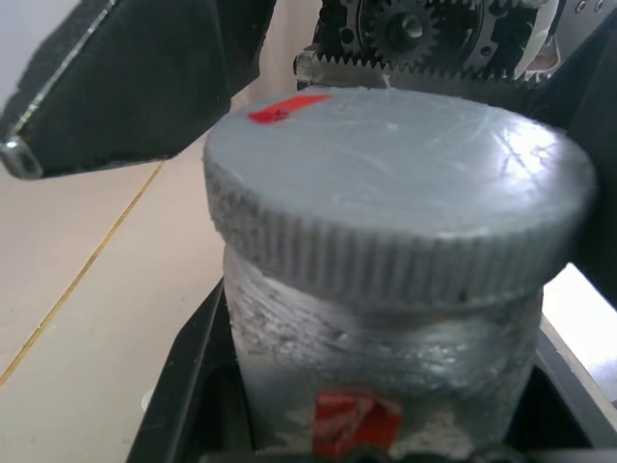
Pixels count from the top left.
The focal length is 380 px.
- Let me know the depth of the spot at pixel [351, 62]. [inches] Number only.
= 3.9
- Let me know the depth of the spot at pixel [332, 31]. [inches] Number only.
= 3.8
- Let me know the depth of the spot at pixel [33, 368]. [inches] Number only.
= 10.1
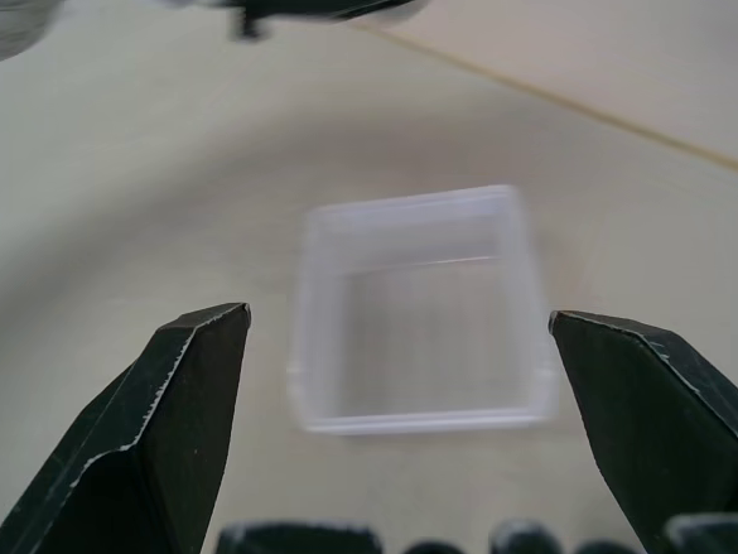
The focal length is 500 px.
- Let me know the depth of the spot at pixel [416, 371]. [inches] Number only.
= 9.1
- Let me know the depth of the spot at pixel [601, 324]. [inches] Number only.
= 3.4
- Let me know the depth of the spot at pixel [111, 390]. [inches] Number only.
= 2.5
